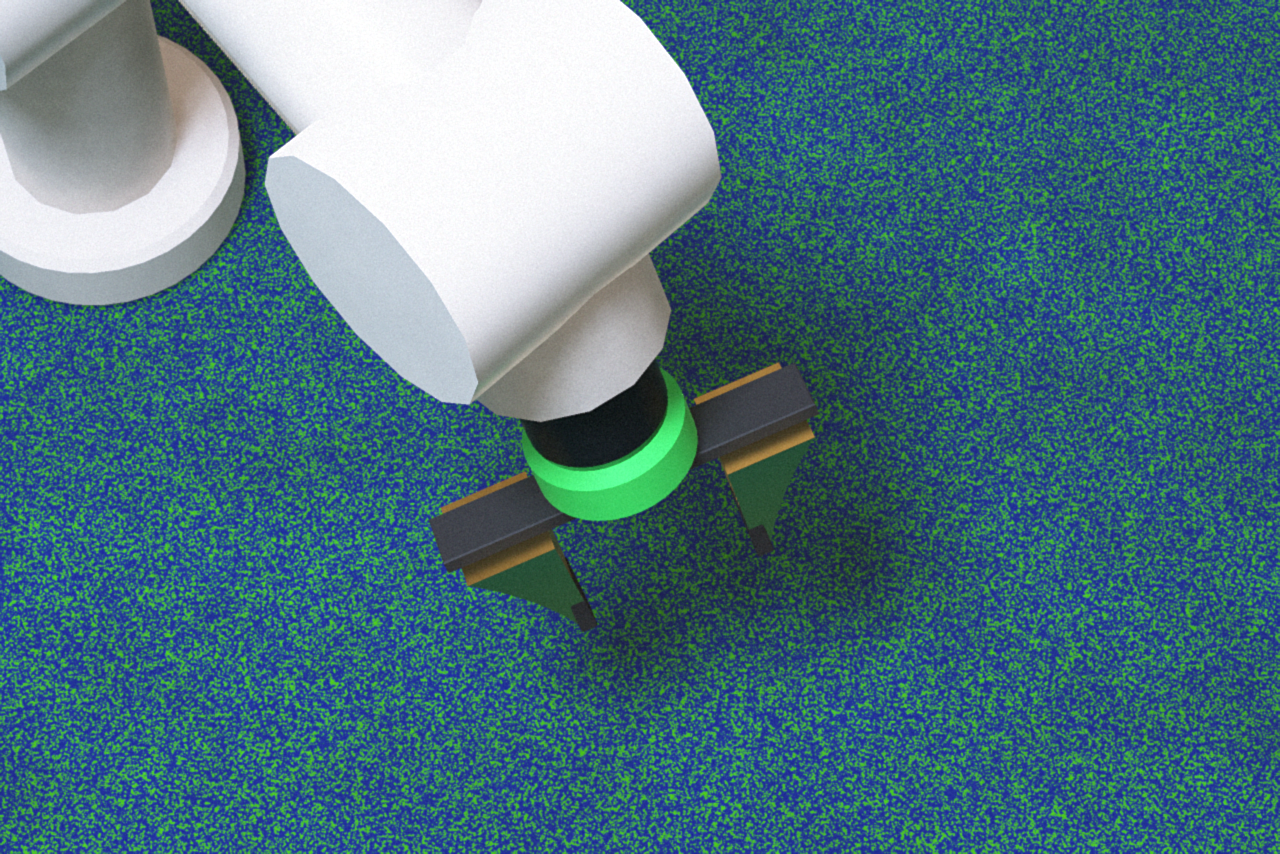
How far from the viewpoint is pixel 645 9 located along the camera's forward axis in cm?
127.9

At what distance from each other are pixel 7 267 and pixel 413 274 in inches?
16.91

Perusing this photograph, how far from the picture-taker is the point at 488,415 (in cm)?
118.8

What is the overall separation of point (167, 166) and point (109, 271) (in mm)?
51

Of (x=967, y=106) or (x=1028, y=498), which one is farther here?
(x=967, y=106)

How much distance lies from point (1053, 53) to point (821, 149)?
0.115 metres

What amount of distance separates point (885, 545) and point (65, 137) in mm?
361

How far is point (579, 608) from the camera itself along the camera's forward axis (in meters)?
0.998

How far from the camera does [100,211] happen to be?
118.5cm

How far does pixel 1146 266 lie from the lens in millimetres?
1228

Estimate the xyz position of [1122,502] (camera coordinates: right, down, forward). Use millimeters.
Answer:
(195, 31, 1179)

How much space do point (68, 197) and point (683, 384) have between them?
10.24 inches

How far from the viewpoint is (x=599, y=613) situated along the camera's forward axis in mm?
1151

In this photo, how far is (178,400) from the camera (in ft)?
3.896

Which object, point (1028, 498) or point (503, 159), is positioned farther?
point (1028, 498)

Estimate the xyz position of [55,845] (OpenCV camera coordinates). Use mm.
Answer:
(-221, 158, 1102)

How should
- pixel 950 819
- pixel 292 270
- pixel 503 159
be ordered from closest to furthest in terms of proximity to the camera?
1. pixel 503 159
2. pixel 950 819
3. pixel 292 270

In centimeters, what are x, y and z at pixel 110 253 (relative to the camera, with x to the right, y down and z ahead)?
(-21.4, -7.0, 117.7)

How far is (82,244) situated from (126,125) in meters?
0.063

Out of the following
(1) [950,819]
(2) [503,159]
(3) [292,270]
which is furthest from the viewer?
(3) [292,270]

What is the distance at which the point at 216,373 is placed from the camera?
1.193 meters

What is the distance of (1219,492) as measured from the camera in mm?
1182
